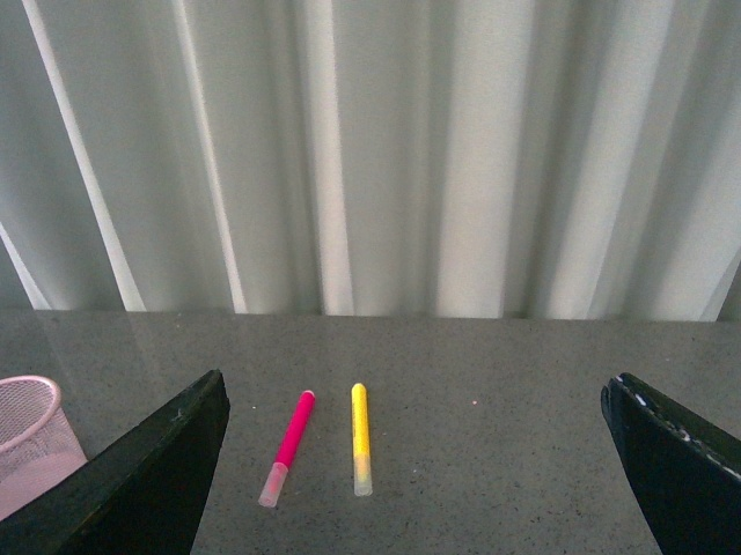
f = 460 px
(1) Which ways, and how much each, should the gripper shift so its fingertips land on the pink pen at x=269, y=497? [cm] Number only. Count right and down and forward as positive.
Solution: (-9.7, +29.2, +17.6)
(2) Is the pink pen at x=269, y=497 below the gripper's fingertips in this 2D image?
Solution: yes
